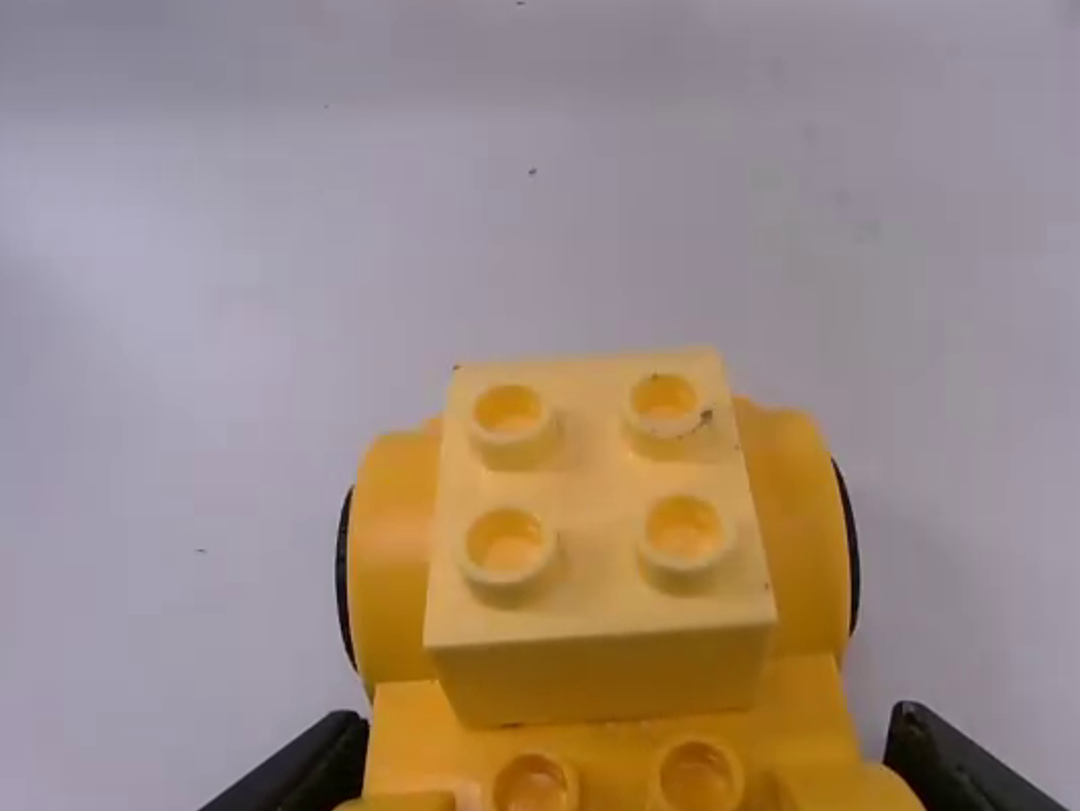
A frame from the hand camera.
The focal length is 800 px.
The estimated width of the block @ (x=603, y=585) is 3.1 centimetres.
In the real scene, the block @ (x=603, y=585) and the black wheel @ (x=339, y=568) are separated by 3.8 centimetres, point to point.
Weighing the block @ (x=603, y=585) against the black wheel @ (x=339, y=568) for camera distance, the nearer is the block.
